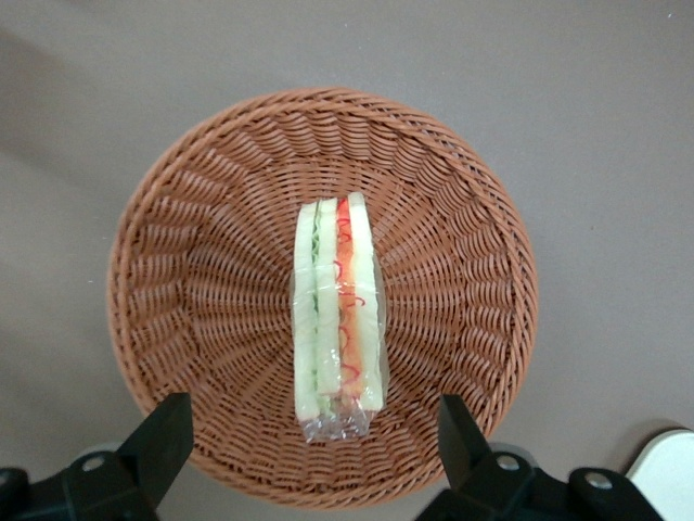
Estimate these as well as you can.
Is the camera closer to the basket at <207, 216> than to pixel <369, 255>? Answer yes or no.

No.

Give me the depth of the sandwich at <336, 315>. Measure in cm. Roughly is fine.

23

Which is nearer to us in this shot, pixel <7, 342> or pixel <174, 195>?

pixel <174, 195>

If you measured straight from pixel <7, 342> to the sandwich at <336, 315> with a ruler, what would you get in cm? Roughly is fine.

31

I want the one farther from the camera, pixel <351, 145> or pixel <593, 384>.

pixel <593, 384>

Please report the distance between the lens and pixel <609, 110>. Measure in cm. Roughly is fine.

31

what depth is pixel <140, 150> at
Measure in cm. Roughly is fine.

33

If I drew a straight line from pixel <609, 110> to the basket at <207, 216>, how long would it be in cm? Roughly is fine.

31

